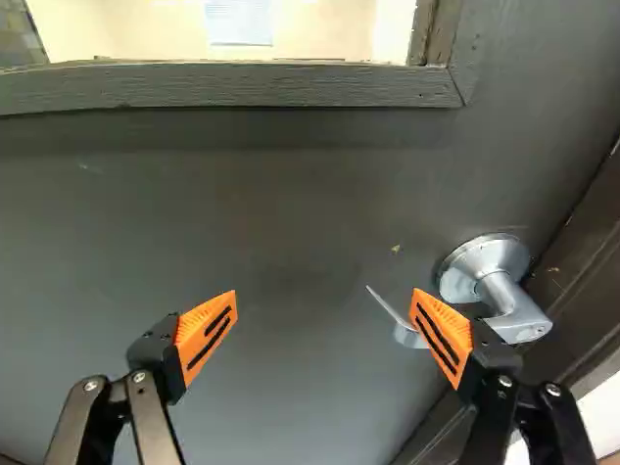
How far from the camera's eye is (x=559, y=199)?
18.8cm

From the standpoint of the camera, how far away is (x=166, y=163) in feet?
0.524

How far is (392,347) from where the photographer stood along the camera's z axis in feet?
0.961

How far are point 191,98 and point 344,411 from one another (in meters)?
0.481

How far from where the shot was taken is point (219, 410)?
0.354m

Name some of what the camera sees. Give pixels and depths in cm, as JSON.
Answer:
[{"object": "handle", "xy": [496, 285], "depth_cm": 19.7}]

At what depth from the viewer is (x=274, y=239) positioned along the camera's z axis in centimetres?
19.6

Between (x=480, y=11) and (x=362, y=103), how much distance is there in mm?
73

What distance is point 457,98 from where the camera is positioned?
0.452ft

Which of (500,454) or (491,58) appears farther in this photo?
(491,58)

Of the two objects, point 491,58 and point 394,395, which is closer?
point 491,58

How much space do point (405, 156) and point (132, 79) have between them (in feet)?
0.547

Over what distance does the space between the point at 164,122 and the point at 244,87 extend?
57 millimetres

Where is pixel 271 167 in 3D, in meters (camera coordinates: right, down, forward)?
(-0.027, -0.045, 0.164)

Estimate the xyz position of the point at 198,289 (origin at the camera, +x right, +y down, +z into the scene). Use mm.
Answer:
(-105, 54, 220)

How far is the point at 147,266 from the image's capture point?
203mm

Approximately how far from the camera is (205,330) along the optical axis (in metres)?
0.141

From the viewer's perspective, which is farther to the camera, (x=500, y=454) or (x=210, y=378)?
(x=210, y=378)
